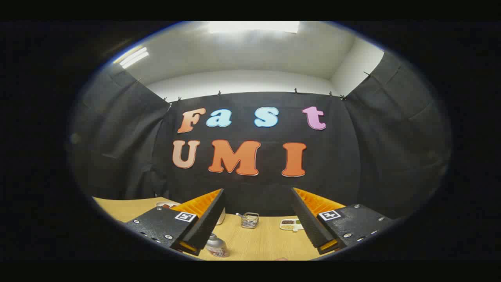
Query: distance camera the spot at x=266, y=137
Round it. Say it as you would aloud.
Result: eighty-nine centimetres
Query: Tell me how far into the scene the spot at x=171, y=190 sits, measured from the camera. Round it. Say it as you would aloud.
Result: eighty-seven centimetres
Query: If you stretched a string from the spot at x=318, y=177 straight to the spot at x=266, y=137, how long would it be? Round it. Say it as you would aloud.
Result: forty-nine centimetres
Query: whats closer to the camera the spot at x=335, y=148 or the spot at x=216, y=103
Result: the spot at x=335, y=148
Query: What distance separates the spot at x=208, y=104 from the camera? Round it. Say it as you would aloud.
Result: one hundred four centimetres
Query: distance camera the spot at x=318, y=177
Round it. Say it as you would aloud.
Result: seventy-eight centimetres
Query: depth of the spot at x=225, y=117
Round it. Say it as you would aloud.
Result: ninety-seven centimetres
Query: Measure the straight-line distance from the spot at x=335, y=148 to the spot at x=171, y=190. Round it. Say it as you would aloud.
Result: one hundred thirty-eight centimetres
